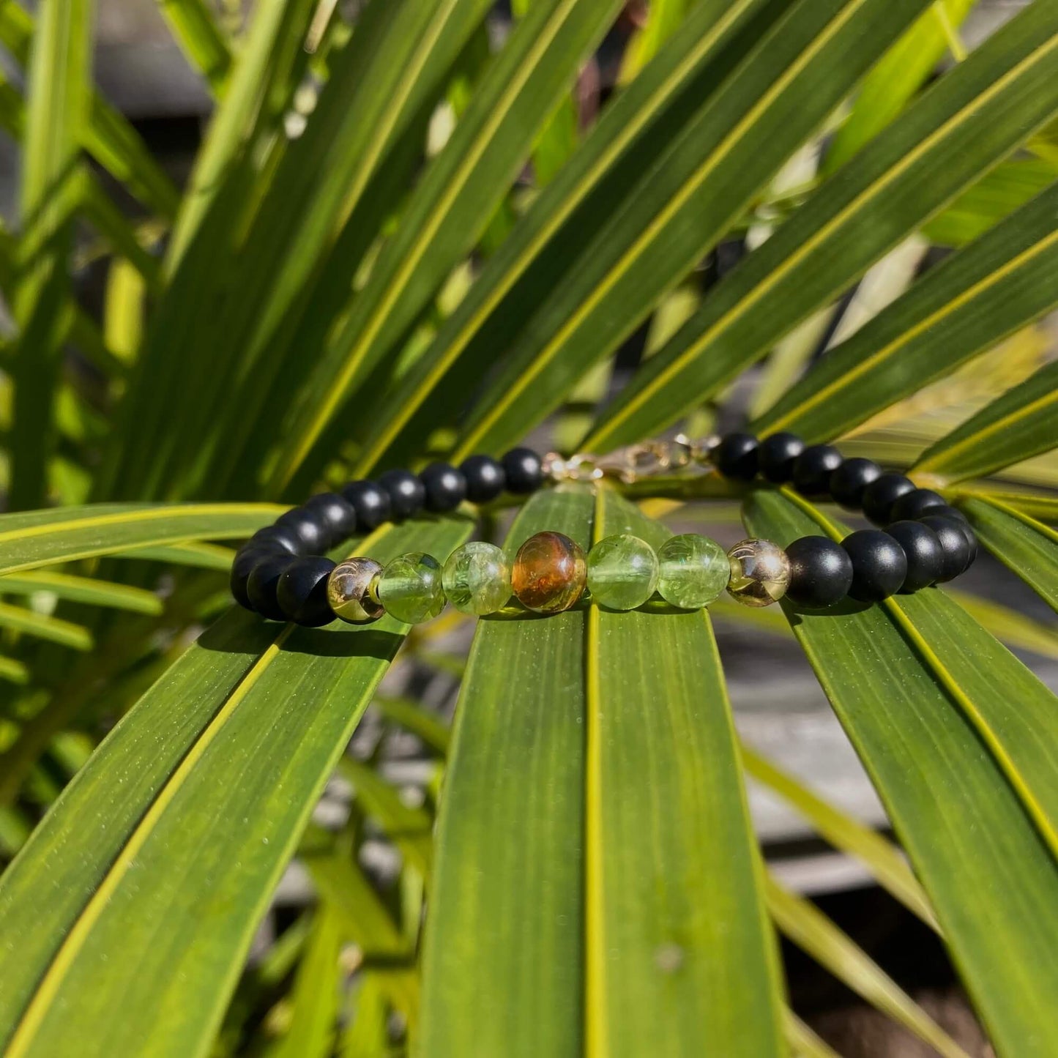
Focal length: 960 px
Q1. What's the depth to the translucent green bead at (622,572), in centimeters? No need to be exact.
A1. Approximately 8 cm

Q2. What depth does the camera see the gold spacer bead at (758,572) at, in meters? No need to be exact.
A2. Approximately 0.08 m

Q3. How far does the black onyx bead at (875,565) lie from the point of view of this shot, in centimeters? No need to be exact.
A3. Approximately 8 cm

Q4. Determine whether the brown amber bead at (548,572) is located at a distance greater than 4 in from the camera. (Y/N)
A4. N

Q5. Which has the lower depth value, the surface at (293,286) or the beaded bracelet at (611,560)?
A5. The beaded bracelet at (611,560)

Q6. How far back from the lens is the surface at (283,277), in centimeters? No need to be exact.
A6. Approximately 11 cm

